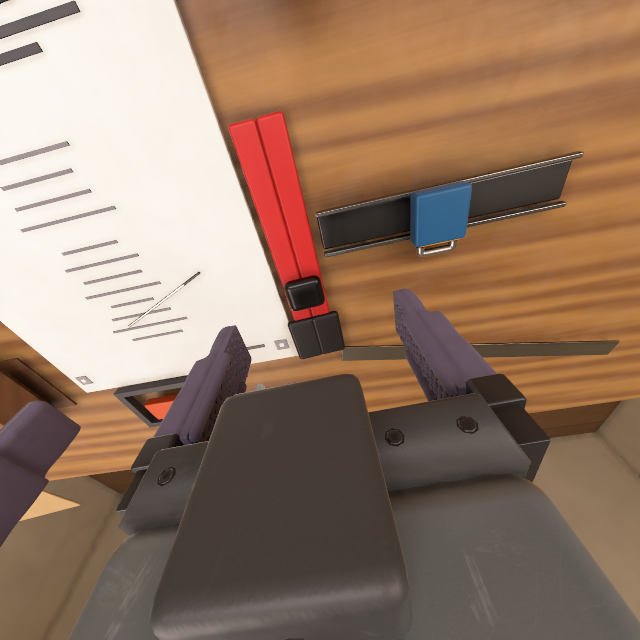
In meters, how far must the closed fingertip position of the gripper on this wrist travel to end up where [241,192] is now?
0.232

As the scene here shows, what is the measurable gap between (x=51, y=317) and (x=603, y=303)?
897mm

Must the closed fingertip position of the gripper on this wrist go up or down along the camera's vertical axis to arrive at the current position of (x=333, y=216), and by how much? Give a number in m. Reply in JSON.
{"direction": "up", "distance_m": 0.134}

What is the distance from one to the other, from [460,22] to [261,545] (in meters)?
0.386

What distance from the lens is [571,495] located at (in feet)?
6.128

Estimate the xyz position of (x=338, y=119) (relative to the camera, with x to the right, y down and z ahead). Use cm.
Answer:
(2.0, -21.4, 27.2)

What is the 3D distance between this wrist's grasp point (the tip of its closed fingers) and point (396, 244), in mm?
250

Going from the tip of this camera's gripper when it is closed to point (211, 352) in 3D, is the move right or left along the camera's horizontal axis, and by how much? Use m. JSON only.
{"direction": "left", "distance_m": 0.055}

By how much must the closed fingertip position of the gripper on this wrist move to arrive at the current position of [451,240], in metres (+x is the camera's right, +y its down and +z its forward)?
(0.160, -0.100, 0.149)

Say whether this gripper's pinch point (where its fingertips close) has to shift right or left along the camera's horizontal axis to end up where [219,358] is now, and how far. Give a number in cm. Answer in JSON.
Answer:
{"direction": "left", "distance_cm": 4.9}

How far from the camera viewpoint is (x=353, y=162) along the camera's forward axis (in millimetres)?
296

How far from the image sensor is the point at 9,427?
122 mm

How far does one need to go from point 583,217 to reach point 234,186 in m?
0.455

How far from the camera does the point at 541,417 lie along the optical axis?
199.6cm

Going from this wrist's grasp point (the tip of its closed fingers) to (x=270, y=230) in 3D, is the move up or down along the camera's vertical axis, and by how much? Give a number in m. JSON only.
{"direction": "up", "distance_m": 0.119}

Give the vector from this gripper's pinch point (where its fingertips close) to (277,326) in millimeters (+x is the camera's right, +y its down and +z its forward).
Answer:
(-69, 6, 266)

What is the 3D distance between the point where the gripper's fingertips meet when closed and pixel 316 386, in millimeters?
105

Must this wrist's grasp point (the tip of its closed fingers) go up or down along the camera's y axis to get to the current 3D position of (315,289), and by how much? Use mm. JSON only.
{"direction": "up", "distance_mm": 48}

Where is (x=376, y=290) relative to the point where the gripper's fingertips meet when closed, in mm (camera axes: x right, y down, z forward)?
(90, -50, 240)

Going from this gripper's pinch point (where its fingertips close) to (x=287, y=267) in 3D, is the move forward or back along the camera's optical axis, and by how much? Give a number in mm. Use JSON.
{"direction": "forward", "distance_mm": 200}
